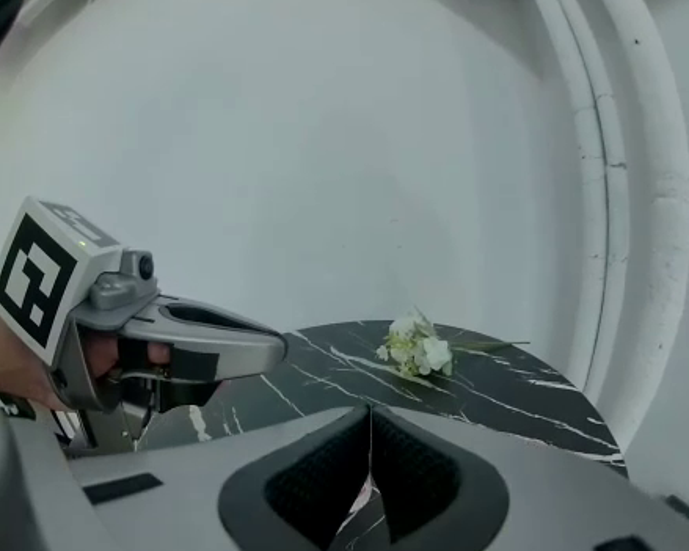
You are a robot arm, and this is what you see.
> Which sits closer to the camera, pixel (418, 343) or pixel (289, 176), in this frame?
pixel (418, 343)
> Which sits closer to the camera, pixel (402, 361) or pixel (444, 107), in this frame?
pixel (402, 361)
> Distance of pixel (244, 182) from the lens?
26.3 inches
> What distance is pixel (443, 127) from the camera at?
24.2 inches
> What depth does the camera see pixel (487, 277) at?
26.1 inches
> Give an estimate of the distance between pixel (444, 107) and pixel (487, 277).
21.4 inches
